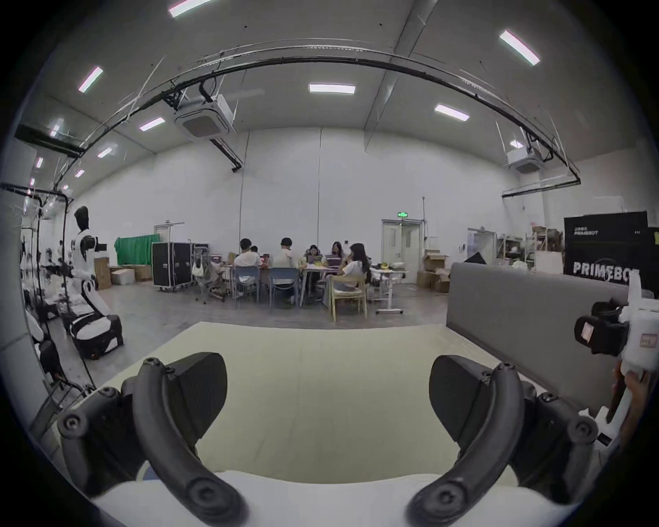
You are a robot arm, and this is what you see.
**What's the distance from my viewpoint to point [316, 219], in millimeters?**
Approximately 6107 mm.

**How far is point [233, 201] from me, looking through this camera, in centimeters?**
Approximately 593.3 cm.

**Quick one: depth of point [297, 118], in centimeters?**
Approximately 532.6 cm.

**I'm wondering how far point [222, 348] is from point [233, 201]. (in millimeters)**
Approximately 6205 mm.

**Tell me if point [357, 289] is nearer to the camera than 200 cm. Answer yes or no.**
No.

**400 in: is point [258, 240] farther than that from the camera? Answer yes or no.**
No.

